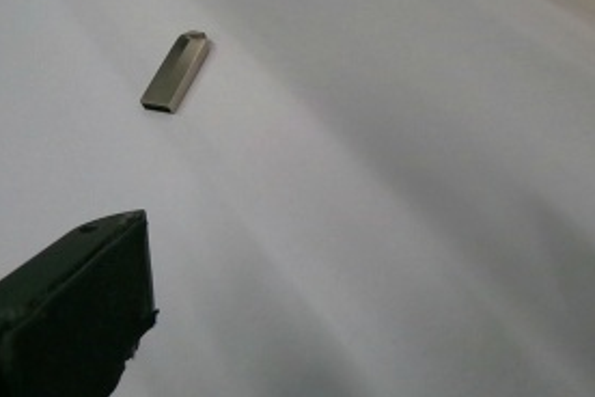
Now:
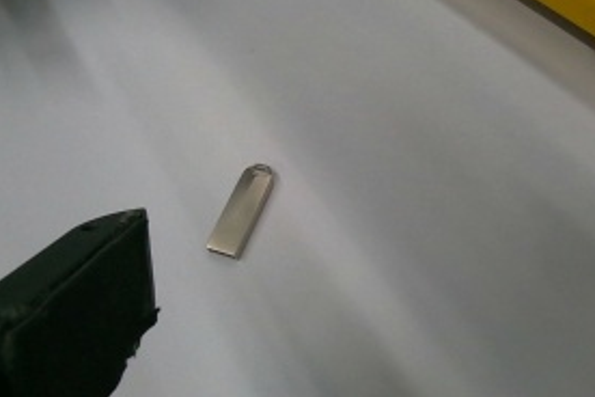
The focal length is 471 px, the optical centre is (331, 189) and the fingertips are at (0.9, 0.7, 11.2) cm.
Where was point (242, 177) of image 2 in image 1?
[175, 44]
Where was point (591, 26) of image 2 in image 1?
out of view
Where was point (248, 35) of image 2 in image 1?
out of view
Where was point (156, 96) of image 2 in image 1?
out of view
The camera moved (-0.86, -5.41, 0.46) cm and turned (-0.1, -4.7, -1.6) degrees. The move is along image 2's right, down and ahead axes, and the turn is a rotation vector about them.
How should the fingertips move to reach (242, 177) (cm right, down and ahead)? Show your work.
In image 1: (175, 44)
Lens distortion: small
Corrected for the turn = (175, 44) rotated by (0.1, 4.7, 1.6) degrees = (221, 43)
Shift in y = 43 - 177 = -134 px
Pixels from centre = 43 - 189 = -146 px
Depth = (focal length * move down - pixels from centre * move ahead) / shift = (471 * (-5.41) - (-146) * 0.46) / (-134) = (-2548.11 - (-67.16)) / (-134) = -2480.95 / (-134) = 18.5 cm
Right of the camera = (x - centre x) * depth / focal length = (242 - 331) * 18.5 / 471 = -3.5 cm
Down from the camera = (y - centre y) * depth / focal length = (177 - 189) * 18.5 / 471 = -0.5 cm
From the fingertips = (right, down, depth) - fingertips = (-3.5, -0.5, 18.5) - (0.9, 0.7, 11.2) = (-4.4, -1.2, 7.3) cm
Between the fingers? no
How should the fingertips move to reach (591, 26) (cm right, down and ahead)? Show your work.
In image 1: out of view, so can't triangulate
Estimated depth: about 18.6 cm
Right of the camera = (x - centre x) * depth / focal length = (591 - 331) * 18.6 / 471 = 10.3 cm
Down from the camera = (y - centre y) * depth / focal length = (26 - 189) * 18.6 / 471 = -6.4 cm
From the fingertips = (right, down, depth) - fingertips = (10.3, -6.4, 18.6) - (0.9, 0.7, 11.2) = (9.4, -7.1, 7.4) cm
Between the fingers? no
